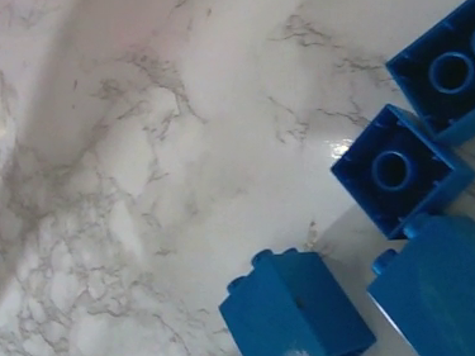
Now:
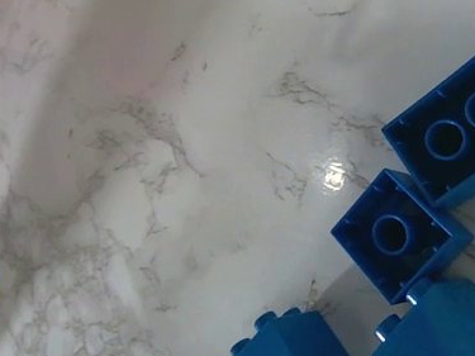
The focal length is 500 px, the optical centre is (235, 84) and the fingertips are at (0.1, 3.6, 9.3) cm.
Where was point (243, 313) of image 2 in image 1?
[242, 255]
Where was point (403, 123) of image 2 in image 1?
[408, 57]
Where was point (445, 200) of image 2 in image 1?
[448, 134]
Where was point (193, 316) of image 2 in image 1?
[193, 259]
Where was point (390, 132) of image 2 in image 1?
[395, 67]
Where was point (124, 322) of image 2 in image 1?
[126, 266]
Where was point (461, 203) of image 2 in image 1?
[465, 140]
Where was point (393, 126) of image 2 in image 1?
[397, 60]
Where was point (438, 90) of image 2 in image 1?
[446, 22]
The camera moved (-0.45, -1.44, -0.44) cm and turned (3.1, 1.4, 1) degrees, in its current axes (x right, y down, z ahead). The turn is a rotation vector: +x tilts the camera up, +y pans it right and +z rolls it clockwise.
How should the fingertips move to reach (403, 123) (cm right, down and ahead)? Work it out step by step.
Same point in image 1: (408, 57)
Lens distortion: small
With the camera's turn undone = (408, 57) rotated by (-3.1, -1.4, -1) degrees = (394, 81)
Parallax in y = 81 − 123 = -42 px
Pixels from centre = 81 − 84 = -3 px
Depth = (focal length × move down − pixels from centre × move ahead) / parallax = (500 × (-1.44) − (-3) × (-0.44)) / (-42) = (-720 − 1.32) / (-42) = -721.32 / (-42) = 17.2 cm
Right of the camera = (x − centre x) × depth / focal length = (403 − 235) × 17.2 / 500 = 5.8 cm
Down from the camera = (y − centre y) × depth / focal length = (123 − 84) × 17.2 / 500 = 1.3 cm
Offset = (right, down, depth) − fingertips = (5.8, 1.3, 17.2) − (0.1, 3.6, 9.3) = (5.7, -2.3, 7.9) cm
Would closing now pinch that exact spot? no
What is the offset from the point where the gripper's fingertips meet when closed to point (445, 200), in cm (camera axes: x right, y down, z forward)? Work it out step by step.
Same point in image 1: (448, 134)
Lens distortion: small
With the camera's turn undone = (448, 134) rotated by (-3.1, -1.4, -1) degrees = (436, 157)
Parallax in y = 157 − 200 = -43 px
Pixels from centre = 157 − 84 = 73 px
Depth = (focal length × move down − pixels from centre × move ahead) / parallax = (500 × (-1.44) − 73 × (-0.44)) / (-43) = (-720 − (-32.12)) / (-43) = -687.88 / (-43) = 16.0 cm
Right of the camera = (x − centre x) × depth / focal length = (445 − 235) × 16.0 / 500 = 6.7 cm
Down from the camera = (y − centre y) × depth / focal length = (200 − 84) × 16.0 / 500 = 3.7 cm
Offset = (right, down, depth) − fingertips = (6.7, 3.7, 16.0) − (0.1, 3.6, 9.3) = (6.6, 0.1, 6.7) cm
Would closing now pinch that exact spot? no
